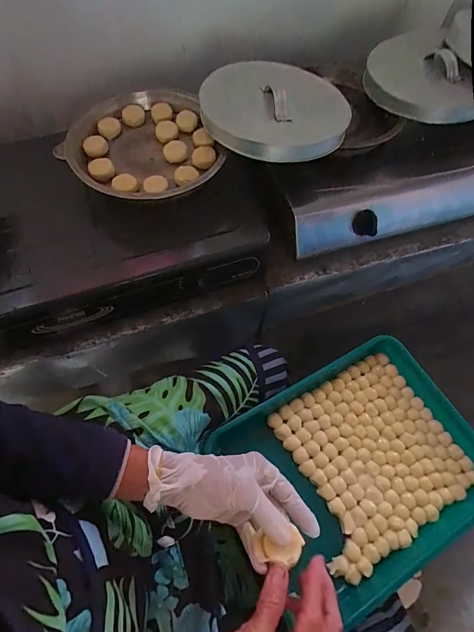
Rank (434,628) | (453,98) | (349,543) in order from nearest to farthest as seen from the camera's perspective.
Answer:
(349,543), (453,98), (434,628)

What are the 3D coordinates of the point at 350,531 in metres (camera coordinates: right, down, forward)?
(0.154, 0.290, 0.467)

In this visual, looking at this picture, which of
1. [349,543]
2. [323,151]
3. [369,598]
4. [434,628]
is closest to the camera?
[369,598]

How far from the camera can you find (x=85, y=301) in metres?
0.533

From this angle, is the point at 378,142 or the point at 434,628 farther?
the point at 434,628

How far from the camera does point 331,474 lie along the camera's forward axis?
0.499 m

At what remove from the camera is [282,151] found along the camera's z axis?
53.3cm

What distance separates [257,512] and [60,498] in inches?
7.26

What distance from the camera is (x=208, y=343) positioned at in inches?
28.80

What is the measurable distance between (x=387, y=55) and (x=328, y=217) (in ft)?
1.224

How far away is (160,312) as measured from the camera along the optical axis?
0.609m

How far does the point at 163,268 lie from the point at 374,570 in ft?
1.679

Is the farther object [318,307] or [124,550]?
[318,307]

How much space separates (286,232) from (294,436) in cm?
34.0

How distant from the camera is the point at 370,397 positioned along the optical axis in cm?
54.9

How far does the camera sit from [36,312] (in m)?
0.521

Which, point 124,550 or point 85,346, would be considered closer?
point 124,550

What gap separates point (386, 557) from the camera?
0.456 m

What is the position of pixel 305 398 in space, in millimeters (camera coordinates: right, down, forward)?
(108, 129, 542)

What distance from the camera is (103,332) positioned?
595 millimetres

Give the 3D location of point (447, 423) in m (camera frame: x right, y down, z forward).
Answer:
(0.322, 0.164, 0.528)

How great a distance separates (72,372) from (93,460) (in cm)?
36.1

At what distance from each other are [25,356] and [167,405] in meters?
0.285
